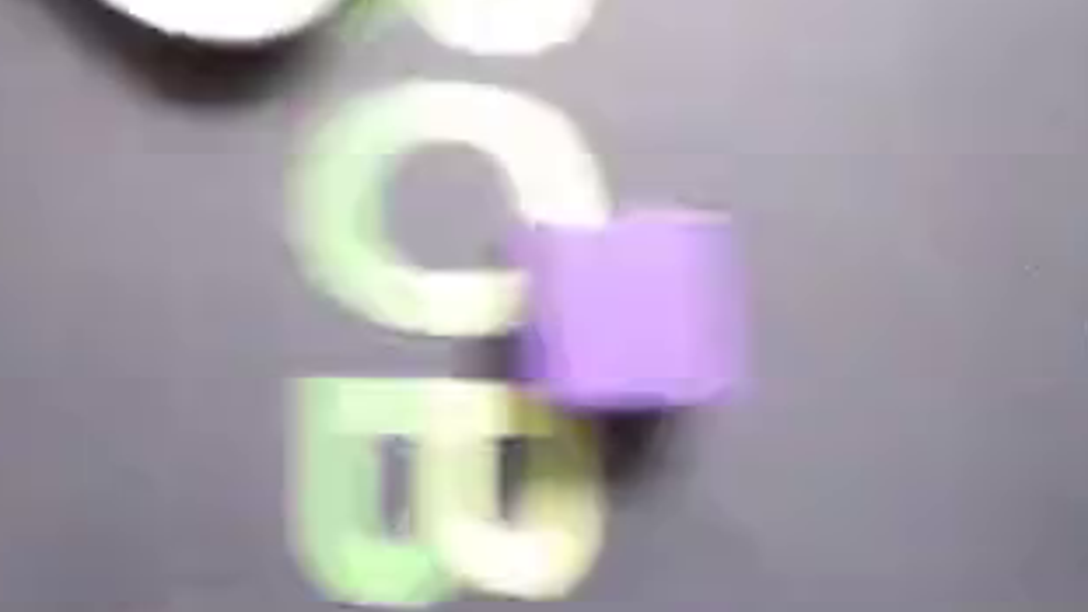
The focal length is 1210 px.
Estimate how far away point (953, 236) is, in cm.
16.8
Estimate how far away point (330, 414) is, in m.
0.162
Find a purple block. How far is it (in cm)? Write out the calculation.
Location: (634, 326)
Edge pixels: (633, 215), (633, 410)
Span in the image = 410 − 215 = 195 px
Actual span ≈ 2.4 cm
Distance = focal length × actual span ÷ span in the image = 1210 × 2.4 ÷ 195 = 14.9 cm
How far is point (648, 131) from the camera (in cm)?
16.4
